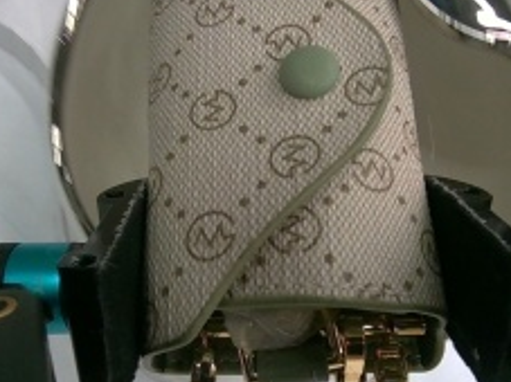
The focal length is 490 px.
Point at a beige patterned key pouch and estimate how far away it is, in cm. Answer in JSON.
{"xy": [291, 228], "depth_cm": 8.4}
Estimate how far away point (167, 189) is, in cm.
9.0
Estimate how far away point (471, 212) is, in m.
0.08
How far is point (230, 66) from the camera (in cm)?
9.1
